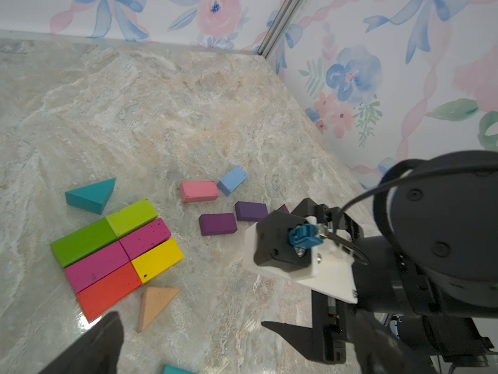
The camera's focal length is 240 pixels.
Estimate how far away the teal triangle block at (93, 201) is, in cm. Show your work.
True span ≈ 3.7 cm
Endpoints: (89, 185), (97, 214)
Apparent span = √((97 - 89)² + (214 - 185)²) = 30 px
Depth = focal length · true span / apparent span = 240 · 3.7 / 30 = 29.6 cm
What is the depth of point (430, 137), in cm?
59.3
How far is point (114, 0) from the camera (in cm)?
46.3
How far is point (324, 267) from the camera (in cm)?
17.7
